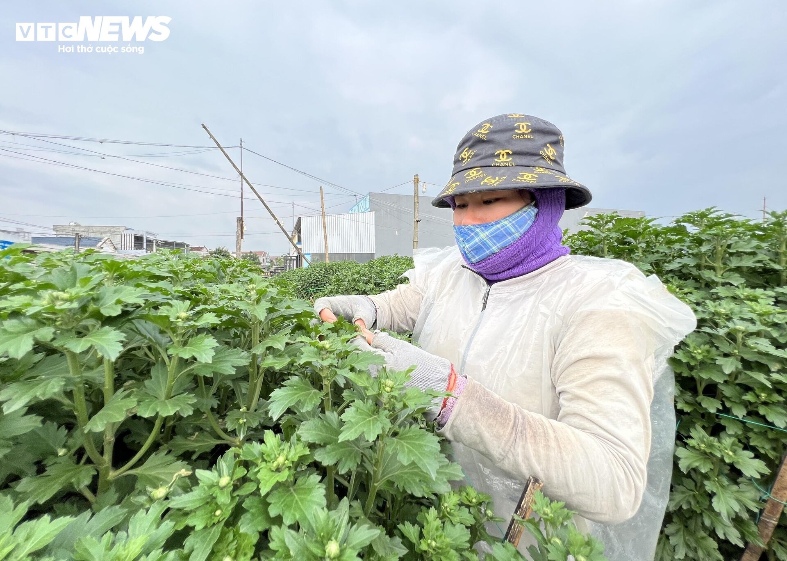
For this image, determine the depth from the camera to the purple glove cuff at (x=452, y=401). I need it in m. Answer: About 0.525 m from the camera.
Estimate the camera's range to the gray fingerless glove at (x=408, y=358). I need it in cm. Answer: The depth is 57.0 cm.
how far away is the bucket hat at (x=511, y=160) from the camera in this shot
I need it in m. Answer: Estimated at 0.711 m.
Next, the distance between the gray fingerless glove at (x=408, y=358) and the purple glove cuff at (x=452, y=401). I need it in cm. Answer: Looks like 9.0 cm.
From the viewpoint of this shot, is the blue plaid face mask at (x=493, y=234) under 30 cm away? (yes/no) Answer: no
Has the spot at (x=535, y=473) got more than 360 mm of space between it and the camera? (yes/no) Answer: yes
